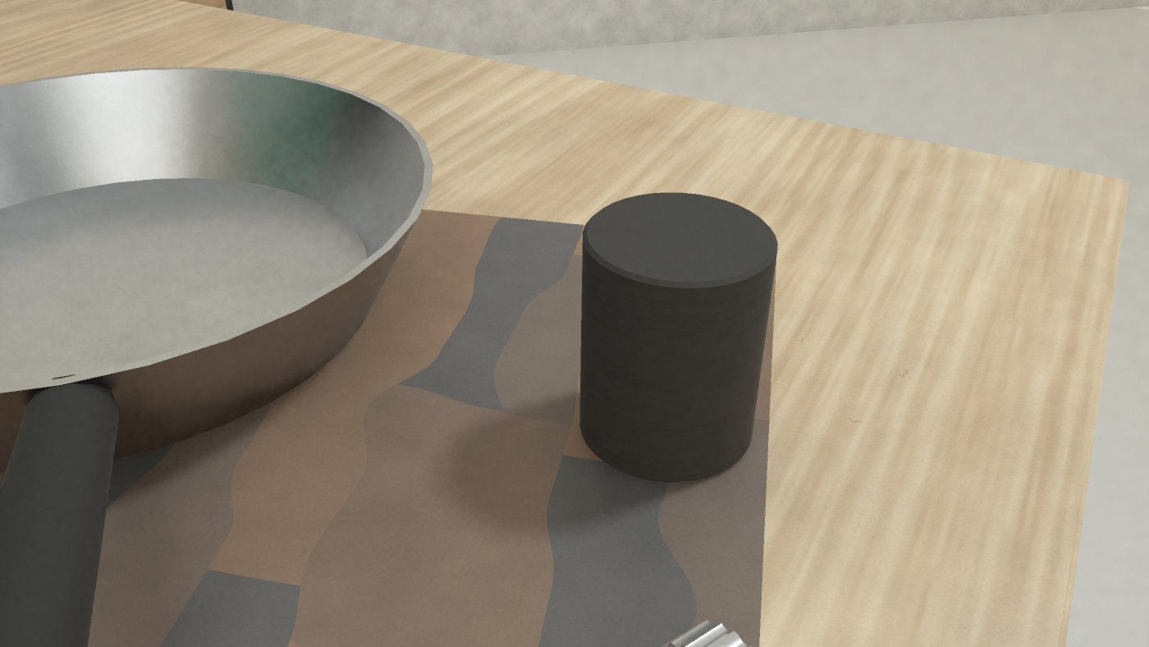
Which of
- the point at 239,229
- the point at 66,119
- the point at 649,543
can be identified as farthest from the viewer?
the point at 66,119

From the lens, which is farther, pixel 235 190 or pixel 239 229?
pixel 235 190

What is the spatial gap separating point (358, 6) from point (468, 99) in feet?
9.427

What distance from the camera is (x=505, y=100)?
54.2 cm

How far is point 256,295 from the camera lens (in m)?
0.369

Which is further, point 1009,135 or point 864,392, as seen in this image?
point 1009,135

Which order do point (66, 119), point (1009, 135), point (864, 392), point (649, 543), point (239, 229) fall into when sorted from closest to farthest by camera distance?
point (649, 543), point (864, 392), point (239, 229), point (66, 119), point (1009, 135)

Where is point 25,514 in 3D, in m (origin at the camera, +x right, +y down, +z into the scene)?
(-0.109, 0.038, 0.201)

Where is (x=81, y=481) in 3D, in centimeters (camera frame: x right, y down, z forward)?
(-10.6, 3.4, 21.9)

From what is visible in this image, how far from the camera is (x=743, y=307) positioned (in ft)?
0.869

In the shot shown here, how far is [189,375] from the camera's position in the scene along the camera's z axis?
0.277m

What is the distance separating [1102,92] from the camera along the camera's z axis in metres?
3.167

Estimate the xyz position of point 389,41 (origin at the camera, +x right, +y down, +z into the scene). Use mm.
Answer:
(-113, -173, 622)

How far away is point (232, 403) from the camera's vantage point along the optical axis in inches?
12.01

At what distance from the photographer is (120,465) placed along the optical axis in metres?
0.297

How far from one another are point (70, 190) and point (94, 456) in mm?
249

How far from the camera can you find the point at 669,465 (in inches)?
11.37

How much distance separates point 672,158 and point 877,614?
0.904 ft

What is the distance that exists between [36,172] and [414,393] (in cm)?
22.3

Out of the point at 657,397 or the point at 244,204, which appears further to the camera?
the point at 244,204

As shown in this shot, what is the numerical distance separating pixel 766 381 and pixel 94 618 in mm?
207

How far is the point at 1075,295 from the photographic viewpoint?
0.382m

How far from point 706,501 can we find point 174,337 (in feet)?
0.618
